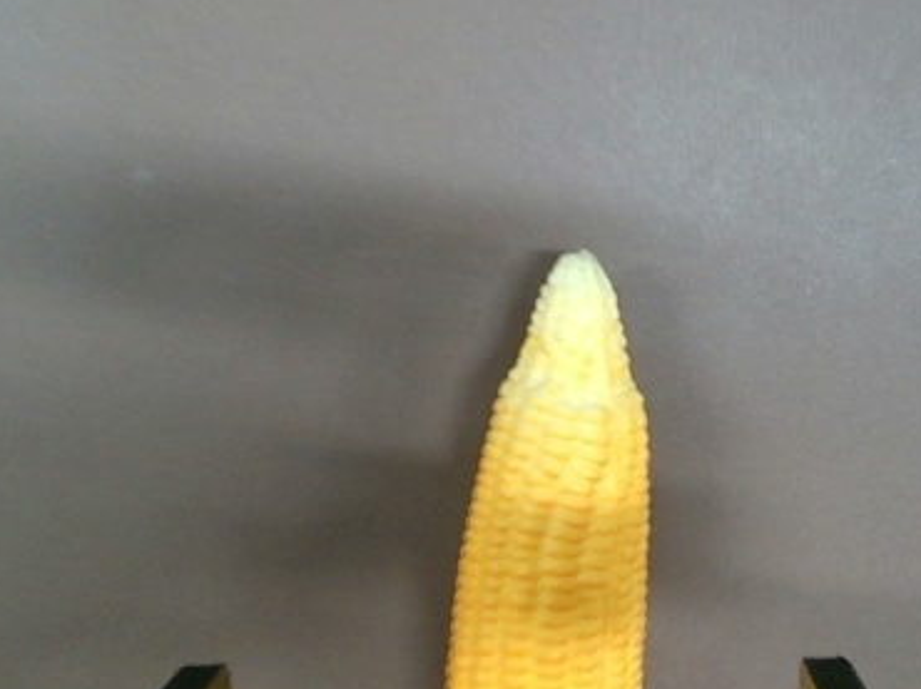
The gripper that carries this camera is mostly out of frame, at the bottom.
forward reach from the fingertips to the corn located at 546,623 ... 3.8 centimetres
